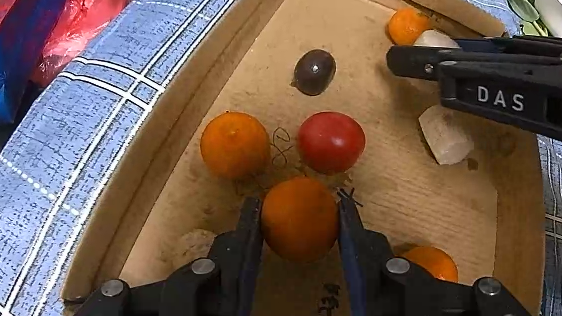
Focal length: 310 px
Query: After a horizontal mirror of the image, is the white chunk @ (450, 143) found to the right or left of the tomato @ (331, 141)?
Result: left
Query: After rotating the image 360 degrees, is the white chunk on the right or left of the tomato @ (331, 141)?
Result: right
